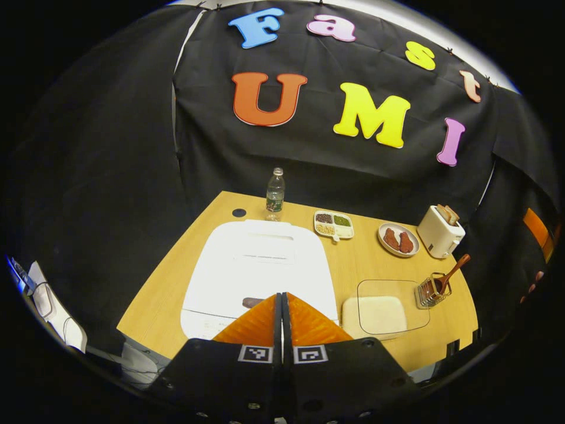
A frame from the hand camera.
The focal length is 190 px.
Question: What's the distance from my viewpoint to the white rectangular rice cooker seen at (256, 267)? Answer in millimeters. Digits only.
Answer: 263

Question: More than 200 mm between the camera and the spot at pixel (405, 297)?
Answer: Yes.

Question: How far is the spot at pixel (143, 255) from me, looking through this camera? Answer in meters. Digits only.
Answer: 0.710

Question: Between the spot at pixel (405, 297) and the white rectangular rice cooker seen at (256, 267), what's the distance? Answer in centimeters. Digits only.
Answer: 41.9

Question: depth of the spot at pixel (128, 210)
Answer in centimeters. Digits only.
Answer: 59.2

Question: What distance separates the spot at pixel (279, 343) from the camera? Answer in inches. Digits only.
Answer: 3.0

